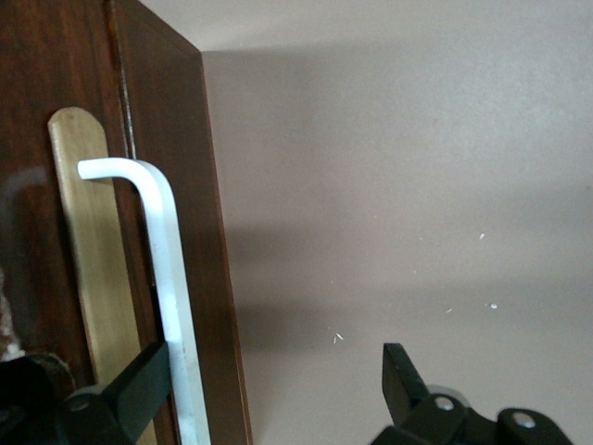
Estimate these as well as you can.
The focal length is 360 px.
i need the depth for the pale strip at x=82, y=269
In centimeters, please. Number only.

13.3

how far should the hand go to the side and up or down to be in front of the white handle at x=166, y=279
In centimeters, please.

left: 4.0; up: 4.4

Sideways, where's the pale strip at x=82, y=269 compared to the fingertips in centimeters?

left: 7.1

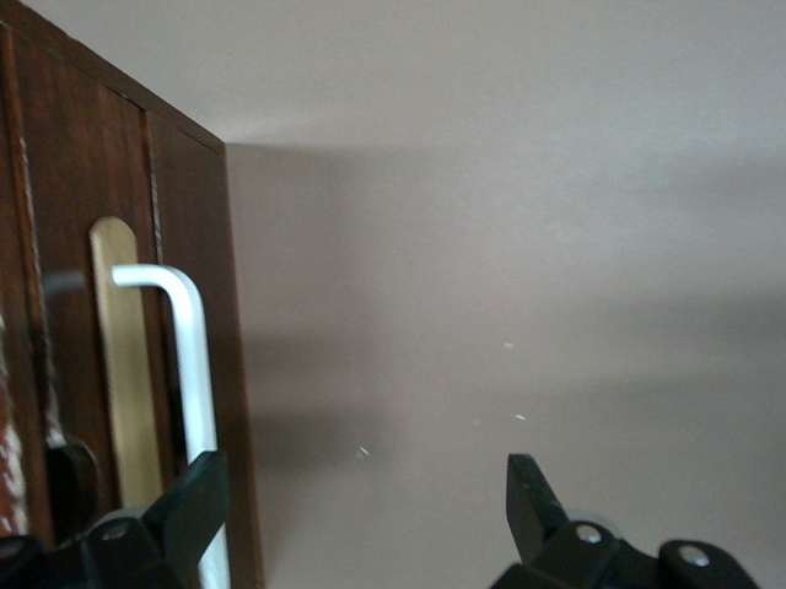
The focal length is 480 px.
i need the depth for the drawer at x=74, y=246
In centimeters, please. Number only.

17.6

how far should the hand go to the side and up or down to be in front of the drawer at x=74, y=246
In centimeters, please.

left: 11.0; up: 8.1

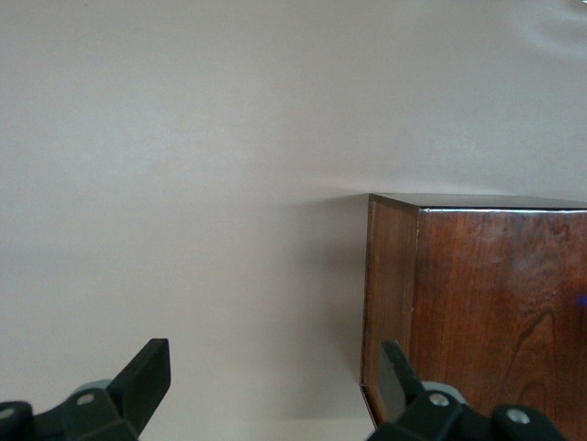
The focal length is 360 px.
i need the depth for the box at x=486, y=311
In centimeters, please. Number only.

39.7

